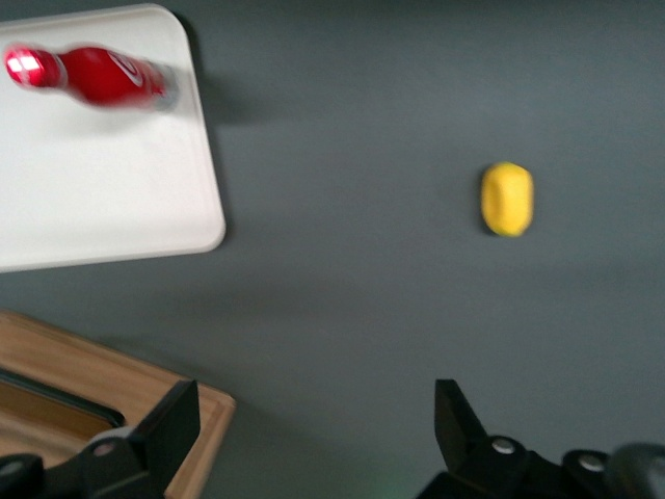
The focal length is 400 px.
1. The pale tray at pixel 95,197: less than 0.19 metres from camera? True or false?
false
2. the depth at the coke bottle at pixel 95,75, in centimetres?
approx. 31.9 centimetres
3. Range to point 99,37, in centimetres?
approx. 42.7 centimetres
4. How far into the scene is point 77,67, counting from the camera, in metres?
approx. 0.305 metres
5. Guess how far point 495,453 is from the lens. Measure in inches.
approx. 3.6 inches
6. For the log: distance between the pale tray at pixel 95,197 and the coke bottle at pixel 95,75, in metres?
approx. 0.200 metres
